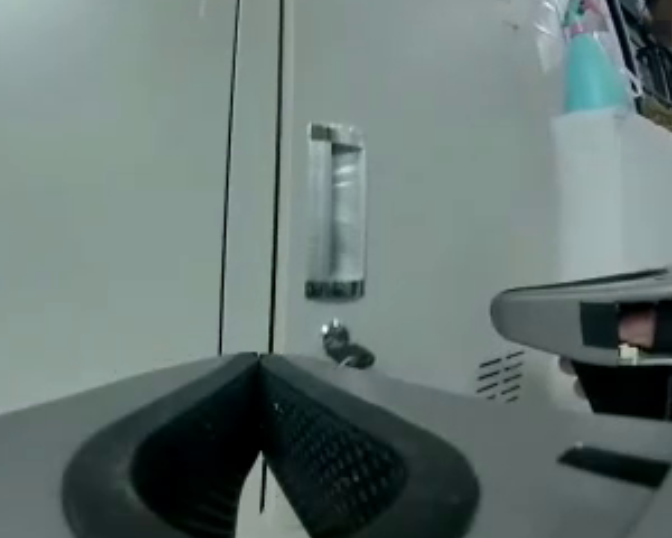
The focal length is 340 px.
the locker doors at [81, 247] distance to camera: 16.1cm
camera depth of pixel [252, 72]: 18.6cm
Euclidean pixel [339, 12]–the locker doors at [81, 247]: 24.0cm
